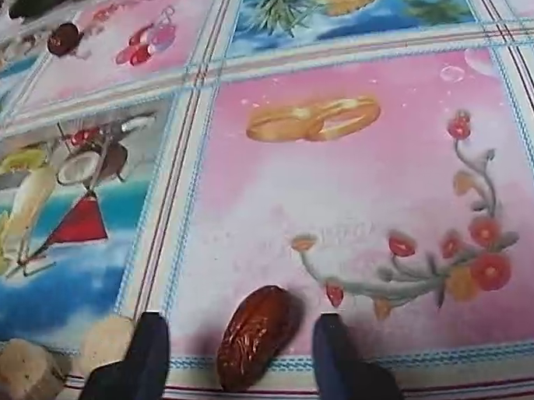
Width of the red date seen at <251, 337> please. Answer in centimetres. 1.7 centimetres
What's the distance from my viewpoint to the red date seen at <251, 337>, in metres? 0.126 metres
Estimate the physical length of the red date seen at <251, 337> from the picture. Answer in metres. 0.032 metres
